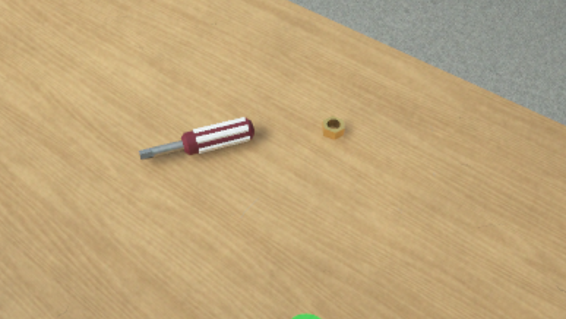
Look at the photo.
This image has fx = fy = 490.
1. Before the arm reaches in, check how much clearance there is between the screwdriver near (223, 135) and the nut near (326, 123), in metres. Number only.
0.054
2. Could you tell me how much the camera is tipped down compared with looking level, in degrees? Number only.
50
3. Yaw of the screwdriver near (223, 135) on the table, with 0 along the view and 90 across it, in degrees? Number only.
68
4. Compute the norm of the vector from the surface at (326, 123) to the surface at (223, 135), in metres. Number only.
0.083
